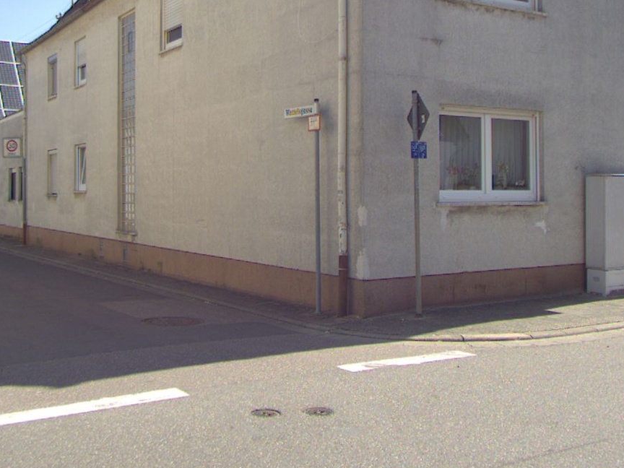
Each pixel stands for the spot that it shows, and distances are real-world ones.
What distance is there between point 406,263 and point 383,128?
5.64ft

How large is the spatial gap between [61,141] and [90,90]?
8.96 ft

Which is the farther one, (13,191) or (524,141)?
(13,191)

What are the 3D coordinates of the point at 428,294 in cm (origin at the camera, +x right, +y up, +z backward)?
(151, -76, -979)

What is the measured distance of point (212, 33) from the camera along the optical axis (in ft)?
38.4

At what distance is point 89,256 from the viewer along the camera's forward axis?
1623cm

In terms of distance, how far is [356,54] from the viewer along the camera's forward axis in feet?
29.3

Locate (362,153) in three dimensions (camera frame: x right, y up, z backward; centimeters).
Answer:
(62, 98, -906)

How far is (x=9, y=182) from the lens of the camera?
83.3 ft

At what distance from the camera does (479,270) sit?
34.1 ft

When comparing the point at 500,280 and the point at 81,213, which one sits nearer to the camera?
the point at 500,280

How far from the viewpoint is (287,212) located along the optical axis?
33.4 feet

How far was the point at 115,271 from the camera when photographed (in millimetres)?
13768

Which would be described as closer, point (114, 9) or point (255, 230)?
point (255, 230)

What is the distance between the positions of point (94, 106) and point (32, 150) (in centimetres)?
579

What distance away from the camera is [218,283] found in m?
11.9

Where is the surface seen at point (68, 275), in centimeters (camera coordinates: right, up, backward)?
(-464, -78, -1322)

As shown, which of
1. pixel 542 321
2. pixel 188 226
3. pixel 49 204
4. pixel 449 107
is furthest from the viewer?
pixel 49 204

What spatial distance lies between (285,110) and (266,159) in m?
1.06

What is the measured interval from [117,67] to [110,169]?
2.22 metres

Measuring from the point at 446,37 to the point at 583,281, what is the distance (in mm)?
4285

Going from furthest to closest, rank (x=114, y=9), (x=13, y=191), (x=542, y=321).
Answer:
(x=13, y=191) > (x=114, y=9) > (x=542, y=321)

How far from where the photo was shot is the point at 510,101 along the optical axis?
1055 centimetres
